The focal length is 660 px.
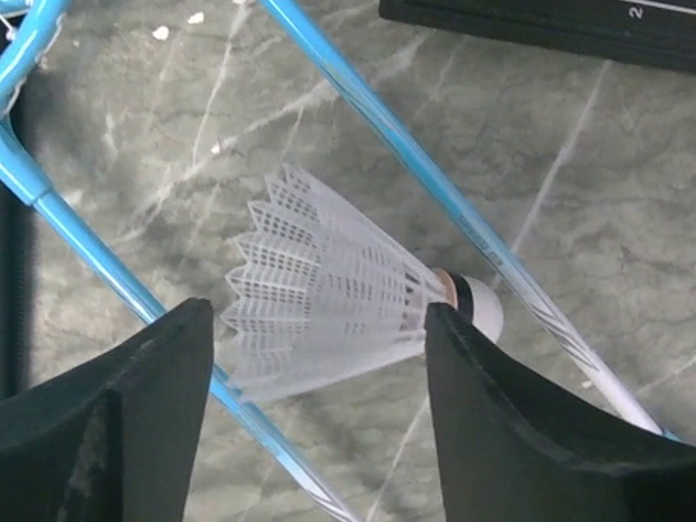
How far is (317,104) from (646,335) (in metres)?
0.14

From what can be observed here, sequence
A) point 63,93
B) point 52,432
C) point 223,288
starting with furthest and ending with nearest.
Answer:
point 223,288 → point 63,93 → point 52,432

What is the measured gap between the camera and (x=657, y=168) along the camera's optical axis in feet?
0.69

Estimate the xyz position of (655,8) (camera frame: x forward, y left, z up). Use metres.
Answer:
(0.175, -0.083, 0.068)

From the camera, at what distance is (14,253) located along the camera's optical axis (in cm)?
19.4

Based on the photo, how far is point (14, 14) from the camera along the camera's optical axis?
159mm

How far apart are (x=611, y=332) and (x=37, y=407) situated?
192mm

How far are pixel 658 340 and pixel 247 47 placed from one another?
0.17 meters

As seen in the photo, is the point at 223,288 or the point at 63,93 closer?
the point at 63,93

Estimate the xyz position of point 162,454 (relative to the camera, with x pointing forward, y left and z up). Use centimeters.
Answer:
(11.1, 3.1, -3.2)

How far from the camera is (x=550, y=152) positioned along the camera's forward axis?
8.09 inches

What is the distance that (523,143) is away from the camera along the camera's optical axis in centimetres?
20.4

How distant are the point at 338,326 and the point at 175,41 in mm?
94

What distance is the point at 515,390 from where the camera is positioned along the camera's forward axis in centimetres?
9.2

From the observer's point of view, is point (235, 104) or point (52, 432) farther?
point (235, 104)

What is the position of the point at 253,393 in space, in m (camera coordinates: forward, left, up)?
(0.197, 0.028, -0.039)

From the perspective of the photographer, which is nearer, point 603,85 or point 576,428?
point 576,428

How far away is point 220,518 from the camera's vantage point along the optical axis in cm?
23.3

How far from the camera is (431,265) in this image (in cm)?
21.2

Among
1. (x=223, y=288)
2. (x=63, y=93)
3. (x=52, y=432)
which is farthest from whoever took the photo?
(x=223, y=288)

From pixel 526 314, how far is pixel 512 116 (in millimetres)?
66

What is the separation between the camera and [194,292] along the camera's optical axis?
0.21 m
